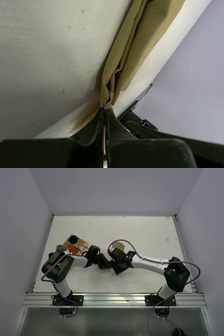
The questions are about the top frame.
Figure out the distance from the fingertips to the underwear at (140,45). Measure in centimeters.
about 7.4 cm
